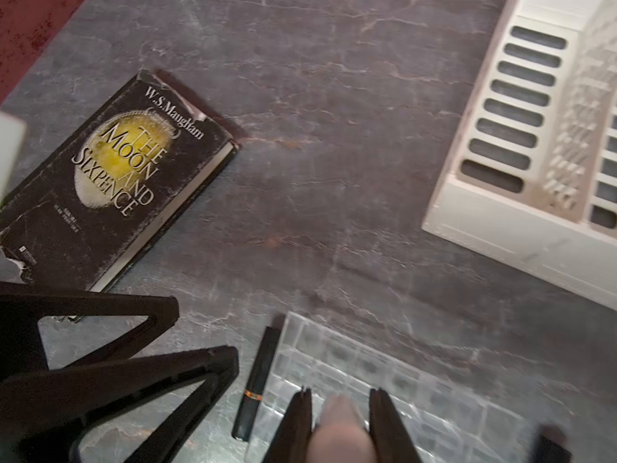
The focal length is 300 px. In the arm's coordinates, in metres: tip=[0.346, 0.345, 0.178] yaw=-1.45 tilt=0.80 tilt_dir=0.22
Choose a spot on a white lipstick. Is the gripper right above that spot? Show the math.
White lipstick: pixel (342, 439)
Going straight down, the gripper lands at: (338, 409)
Offset right in the image ≈ 0.003 m
Offset up in the image ≈ -0.002 m
Image right, in the arm's axes = (cos(yaw), sin(yaw)) = (cos(-1.45), sin(-1.45)) = (0.121, -0.993)
Image up, in the arm's axes = (-sin(yaw), cos(yaw)) = (0.993, 0.121)
Move = offset right × image right + offset up × image up = 0.003 × (0.121, -0.993) + (-0.002) × (0.993, 0.121) = (-0.002, -0.003) m
Target = tip + move = (0.346, 0.345) + (-0.002, -0.003) = (0.344, 0.342) m
Distance to move = √((-0.002)² + (-0.003)²) = 0.004 m
Lined up (within 0.02 m)? 0.004 < 0.02, so yes
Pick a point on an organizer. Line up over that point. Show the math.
Organizer: pixel (447, 392)
Going straight down, the gripper lands at: (338, 409)
Offset right in the image ≈ 0.069 m
Offset up in the image ≈ -0.012 m (measured parallel to the ground, though from here the point appears above the landing spot)
Image right, in the arm's axes = (cos(yaw), sin(yaw)) = (cos(-1.45), sin(-1.45)) = (0.121, -0.993)
Image up, in the arm's axes = (-sin(yaw), cos(yaw)) = (0.993, 0.121)
Move = offset right × image right + offset up × image up = 0.069 × (0.121, -0.993) + (-0.012) × (0.993, 0.121) = (-0.004, -0.070) m
Target = tip + move = (0.346, 0.345) + (-0.004, -0.070) = (0.342, 0.275) m
Distance to move = √((-0.004)² + (-0.070)²) = 0.070 m
Lined up to begin with (within 0.02 m)? 0.070 ≥ 0.02, so no
